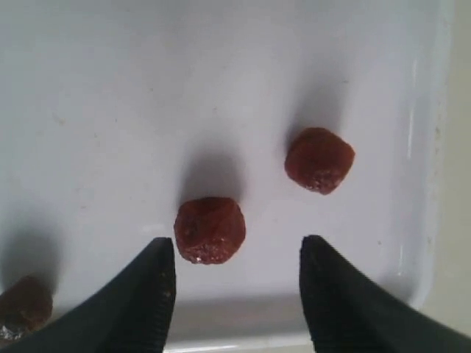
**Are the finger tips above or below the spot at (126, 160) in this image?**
below

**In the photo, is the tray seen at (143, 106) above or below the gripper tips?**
above

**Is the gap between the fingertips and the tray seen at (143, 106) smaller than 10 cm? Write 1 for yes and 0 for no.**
1

